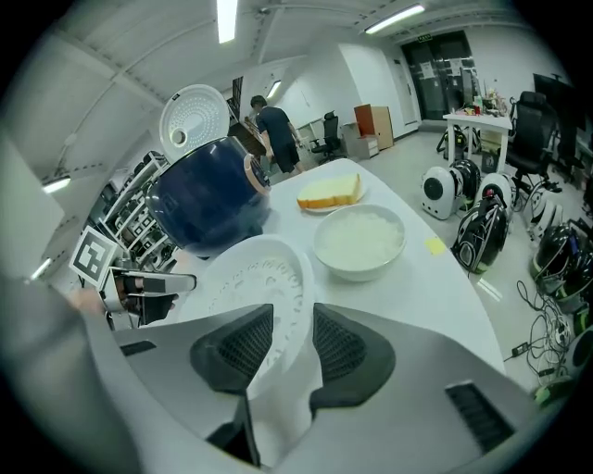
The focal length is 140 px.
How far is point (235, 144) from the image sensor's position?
24.8 centimetres

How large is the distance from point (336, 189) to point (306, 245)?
132mm

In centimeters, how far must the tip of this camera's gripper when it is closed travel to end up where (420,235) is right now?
18.1

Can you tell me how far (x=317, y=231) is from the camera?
0.551 ft

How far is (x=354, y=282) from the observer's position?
5.77 inches

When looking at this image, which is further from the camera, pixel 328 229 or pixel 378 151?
pixel 378 151

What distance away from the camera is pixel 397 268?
134 mm

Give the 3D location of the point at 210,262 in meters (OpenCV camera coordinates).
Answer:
(-0.216, 0.071, 0.328)

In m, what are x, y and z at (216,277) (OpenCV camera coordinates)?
(-0.123, 0.067, 0.199)

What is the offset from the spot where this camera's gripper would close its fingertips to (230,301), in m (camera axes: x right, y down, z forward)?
(-0.086, 0.043, 0.075)

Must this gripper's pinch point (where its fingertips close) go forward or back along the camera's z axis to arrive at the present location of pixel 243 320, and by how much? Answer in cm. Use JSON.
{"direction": "back", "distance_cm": 3.1}

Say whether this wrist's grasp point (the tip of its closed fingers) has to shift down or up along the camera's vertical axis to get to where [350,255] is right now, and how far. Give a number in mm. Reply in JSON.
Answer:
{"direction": "up", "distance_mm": 33}

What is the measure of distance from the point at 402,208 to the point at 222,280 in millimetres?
306

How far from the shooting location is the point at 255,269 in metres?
0.195

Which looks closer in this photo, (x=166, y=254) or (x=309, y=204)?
(x=309, y=204)

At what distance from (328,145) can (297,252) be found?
126.97 inches

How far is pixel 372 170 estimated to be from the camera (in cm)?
192.2

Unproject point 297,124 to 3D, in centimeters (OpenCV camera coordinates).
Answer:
(11.3, -352.9, 378.0)

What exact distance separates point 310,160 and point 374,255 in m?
3.627

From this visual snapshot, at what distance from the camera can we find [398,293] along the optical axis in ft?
0.380

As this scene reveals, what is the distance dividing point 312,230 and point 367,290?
0.455 feet

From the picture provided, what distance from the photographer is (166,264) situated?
2.421 meters

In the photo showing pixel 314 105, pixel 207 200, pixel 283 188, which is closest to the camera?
pixel 207 200

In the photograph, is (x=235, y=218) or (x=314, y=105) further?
(x=314, y=105)

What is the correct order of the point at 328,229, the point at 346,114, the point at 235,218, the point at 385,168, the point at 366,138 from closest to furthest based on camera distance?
1. the point at 328,229
2. the point at 235,218
3. the point at 385,168
4. the point at 366,138
5. the point at 346,114

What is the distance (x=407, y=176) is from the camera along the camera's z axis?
145.4 centimetres

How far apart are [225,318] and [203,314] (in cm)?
15.3
